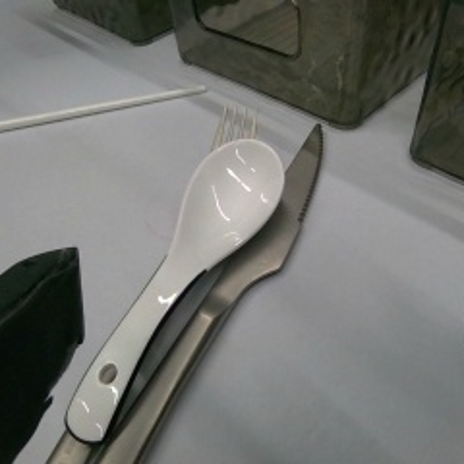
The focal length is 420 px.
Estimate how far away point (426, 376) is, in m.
0.136
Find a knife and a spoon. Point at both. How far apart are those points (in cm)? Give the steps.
Knife: pixel (256, 261), depth: about 17.4 cm
Spoon: pixel (236, 184), depth: about 18.4 cm
Difference in the image plane: about 3.4 cm
Depth difference = 18.4 - 17.4 = 1.0 cm
Distance = sqrt(difference in the image plane^2 + depth difference^2) = sqrt(3.4^2 + 1.0^2) = 3.5 cm
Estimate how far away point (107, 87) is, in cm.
29.1
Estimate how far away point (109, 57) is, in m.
0.322
